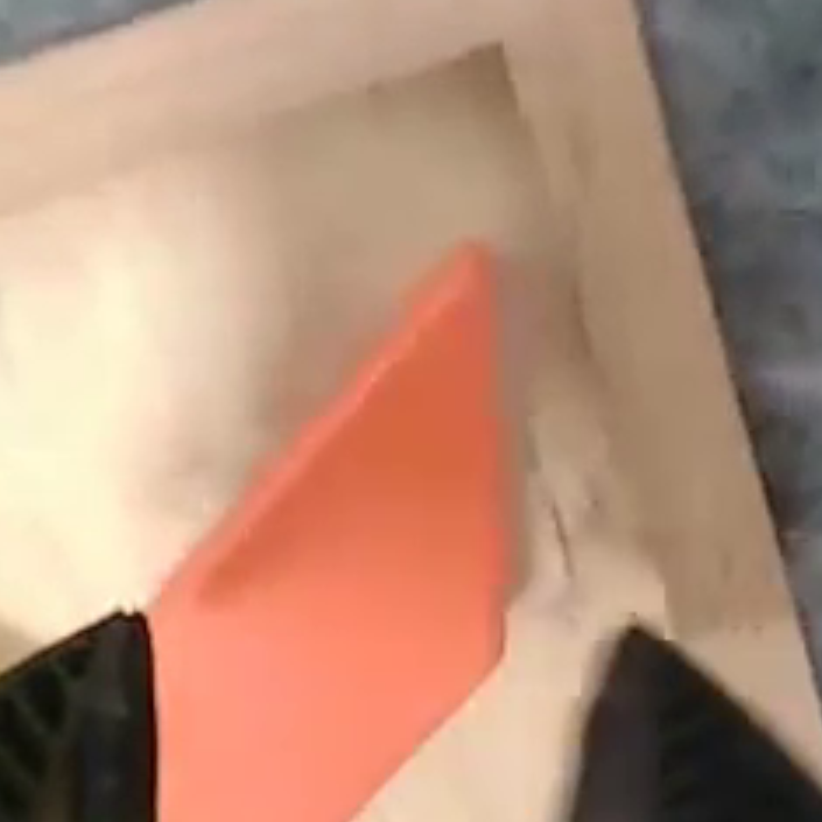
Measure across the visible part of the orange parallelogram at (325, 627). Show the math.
Physical span ≈ 2.6 cm
Endpoints: (214, 531), (439, 726)
Span in pixels = √((439 − 214)² + (726 − 531)²) = 298 px
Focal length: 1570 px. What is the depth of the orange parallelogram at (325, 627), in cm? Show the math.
Depth = focal length × physical span ÷ span in pixels = 1570 × 2.6 ÷ 298 = 13.7 cm
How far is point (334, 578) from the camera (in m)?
0.132
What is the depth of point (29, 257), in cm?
13.4
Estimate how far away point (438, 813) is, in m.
0.147
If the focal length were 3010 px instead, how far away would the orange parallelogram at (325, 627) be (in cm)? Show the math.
Depth = focal length × physical span ÷ span in pixels = 3010 × 2.6 ÷ 298 = 26.3 cm
